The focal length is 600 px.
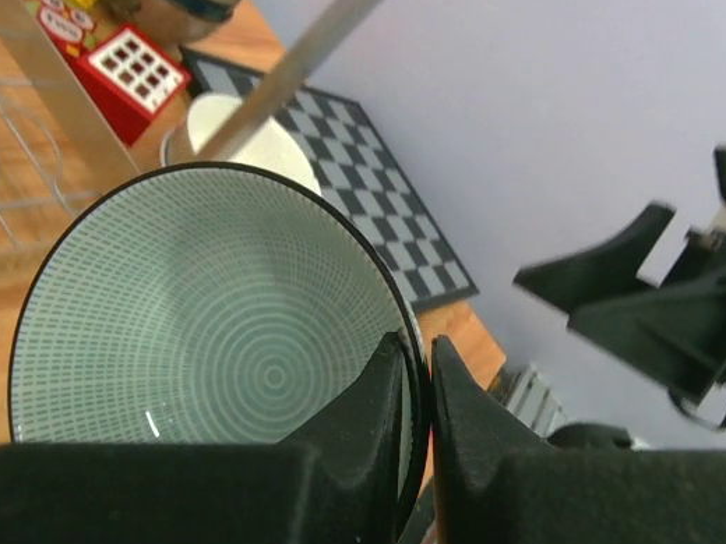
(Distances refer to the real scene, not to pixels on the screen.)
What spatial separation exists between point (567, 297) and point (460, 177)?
43.0cm

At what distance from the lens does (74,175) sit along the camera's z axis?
1.404 feet

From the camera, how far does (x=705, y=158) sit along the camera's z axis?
2.159 feet

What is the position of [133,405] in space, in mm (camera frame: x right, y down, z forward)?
(-67, 39, 184)

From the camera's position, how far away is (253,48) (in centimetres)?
73.6

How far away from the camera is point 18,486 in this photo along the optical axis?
0.114ft

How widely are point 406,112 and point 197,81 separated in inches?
12.63

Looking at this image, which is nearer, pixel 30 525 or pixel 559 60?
pixel 30 525

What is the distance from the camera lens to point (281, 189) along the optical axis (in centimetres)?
15.1

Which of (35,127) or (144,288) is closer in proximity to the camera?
(144,288)

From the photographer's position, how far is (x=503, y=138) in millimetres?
758

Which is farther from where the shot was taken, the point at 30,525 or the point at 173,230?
the point at 173,230

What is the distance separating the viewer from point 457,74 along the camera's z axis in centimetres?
76.7

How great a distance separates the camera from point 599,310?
0.972 feet

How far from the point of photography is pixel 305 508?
0.036 meters

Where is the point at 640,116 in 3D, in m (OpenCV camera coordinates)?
(0.327, -0.184, 0.681)

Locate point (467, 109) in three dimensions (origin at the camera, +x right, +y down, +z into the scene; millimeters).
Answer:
(136, -211, 771)

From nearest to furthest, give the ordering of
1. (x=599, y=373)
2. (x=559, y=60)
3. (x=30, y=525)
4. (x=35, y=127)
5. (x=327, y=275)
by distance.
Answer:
(x=30, y=525), (x=327, y=275), (x=35, y=127), (x=559, y=60), (x=599, y=373)

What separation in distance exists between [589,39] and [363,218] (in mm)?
346

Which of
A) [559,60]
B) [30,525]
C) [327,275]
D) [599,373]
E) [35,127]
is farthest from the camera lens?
[599,373]

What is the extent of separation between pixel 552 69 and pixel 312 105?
0.964 ft

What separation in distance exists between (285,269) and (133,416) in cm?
6.5

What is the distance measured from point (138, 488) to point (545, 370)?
82.1cm
